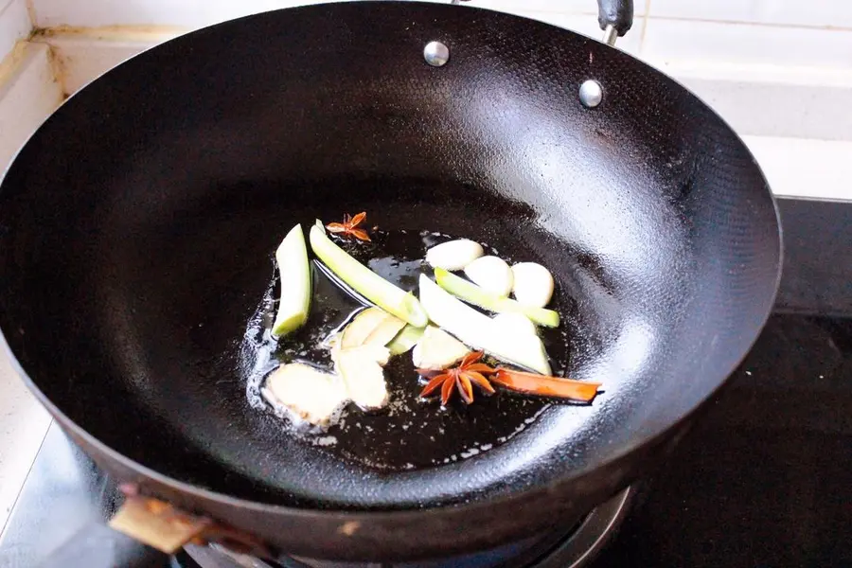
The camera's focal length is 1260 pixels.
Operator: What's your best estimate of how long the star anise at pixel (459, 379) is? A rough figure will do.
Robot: 3 cm
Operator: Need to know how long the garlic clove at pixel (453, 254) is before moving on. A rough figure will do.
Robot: 2 cm
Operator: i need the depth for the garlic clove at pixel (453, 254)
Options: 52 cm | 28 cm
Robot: 52 cm
